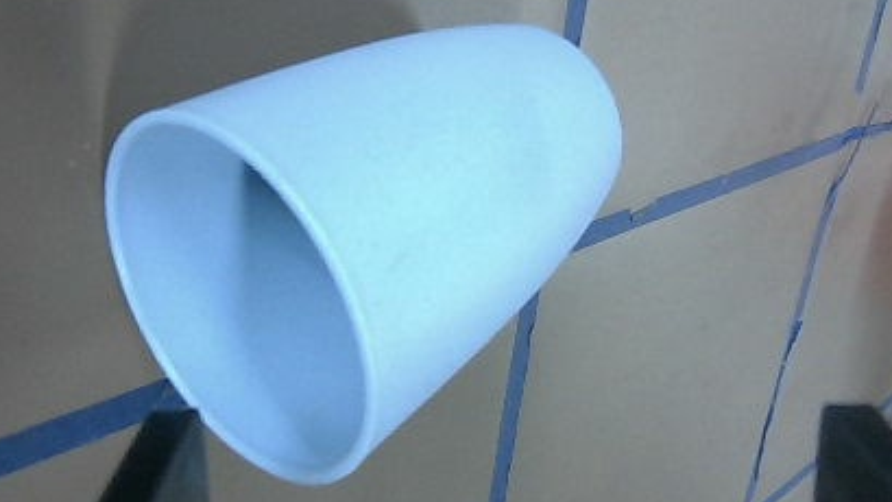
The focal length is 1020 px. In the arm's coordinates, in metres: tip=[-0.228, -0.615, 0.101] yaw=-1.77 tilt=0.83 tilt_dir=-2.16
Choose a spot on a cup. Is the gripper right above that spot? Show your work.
Cup: pixel (334, 221)
Spot straight below the gripper: (399, 350)
Offset right in the picture: about -0.005 m
Offset up in the picture: about 0.025 m
Picture right, in the arm's axes = (cos(yaw), sin(yaw)) = (cos(-1.77), sin(-1.77)) = (-0.198, -0.980)
Picture up, in the arm's axes = (-sin(yaw), cos(yaw)) = (0.980, -0.198)
Move = offset right * picture right + offset up * picture up = -0.005 * (-0.198, -0.980) + 0.025 * (0.980, -0.198) = (0.025, 0.000) m
Target = tip + move = (-0.228, -0.615) + (0.025, 0.000) = (-0.203, -0.615) m
Length of the move = sqrt(0.025^2 + 0.000^2) = 0.025 m
Lined up (within 0.02 m)? 0.025 >= 0.02, so no
